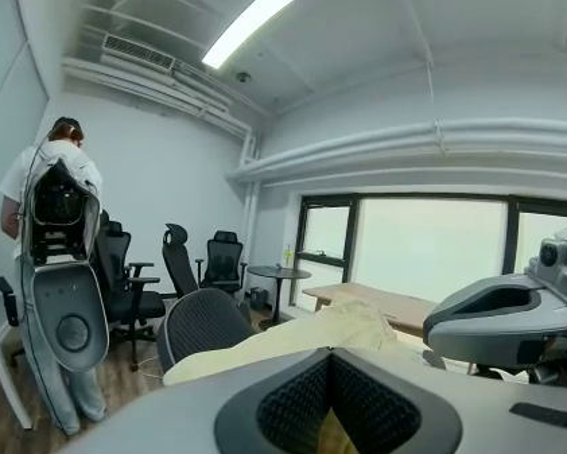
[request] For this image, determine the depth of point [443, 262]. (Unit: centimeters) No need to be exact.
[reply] 172 centimeters.
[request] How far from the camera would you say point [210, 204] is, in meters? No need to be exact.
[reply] 3.54 meters.
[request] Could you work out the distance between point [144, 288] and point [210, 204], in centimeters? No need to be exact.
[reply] 171 centimeters.
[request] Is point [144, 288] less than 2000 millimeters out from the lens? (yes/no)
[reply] No.
